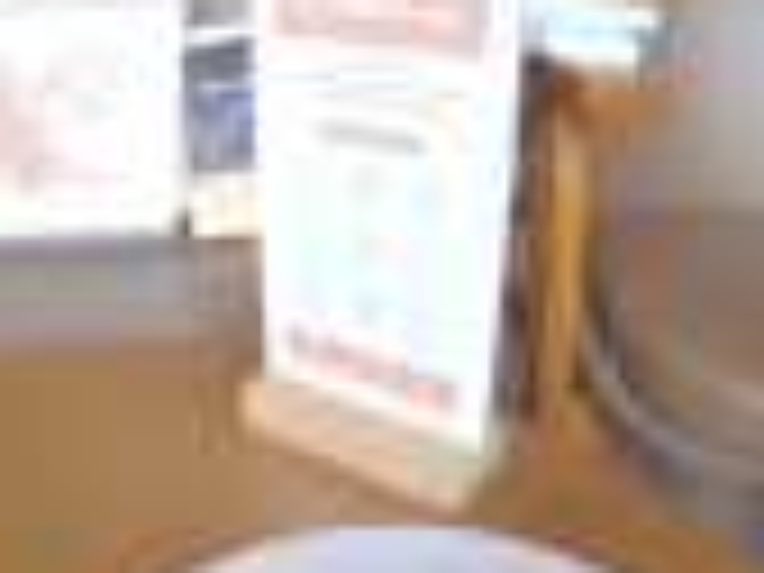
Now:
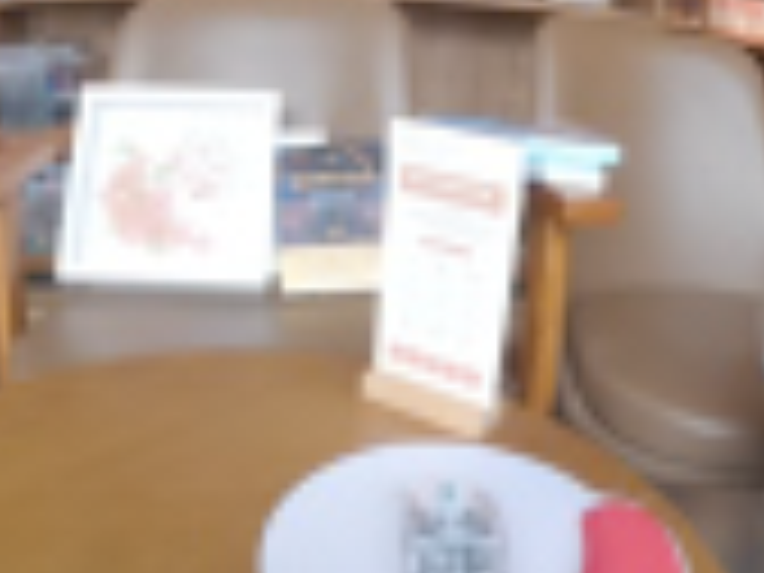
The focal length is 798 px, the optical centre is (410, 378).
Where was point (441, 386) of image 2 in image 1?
[385, 408]
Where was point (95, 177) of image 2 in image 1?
out of view
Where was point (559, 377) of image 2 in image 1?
[579, 337]
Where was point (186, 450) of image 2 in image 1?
out of view
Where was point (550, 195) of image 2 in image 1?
[560, 75]
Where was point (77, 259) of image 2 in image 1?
out of view
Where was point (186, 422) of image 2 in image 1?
out of view
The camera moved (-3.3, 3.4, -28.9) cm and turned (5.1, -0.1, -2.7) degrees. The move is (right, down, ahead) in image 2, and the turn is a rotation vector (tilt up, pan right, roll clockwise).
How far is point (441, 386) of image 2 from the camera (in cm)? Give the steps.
Same point in image 1: (385, 408)
Lens distortion: small
Without the rotation = (385, 408) rotated by (-5.1, 0.1, 2.7) degrees = (383, 478)
Shift in y = 478 - 386 = 92 px
Pixels from centre = 478 - 378 = 100 px
Depth = (focal length * move down - pixels from centre * move ahead) / shift = (798 * 3.4 - 100 * (-28.9)) / 92 = (2713.2 - (-2890)) / 92 = 5603.2 / 92 = 60.9 cm
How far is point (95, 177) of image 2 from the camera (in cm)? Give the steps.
Same point in image 1: out of view, so can't triangulate
Depth ≈ 103.0 cm
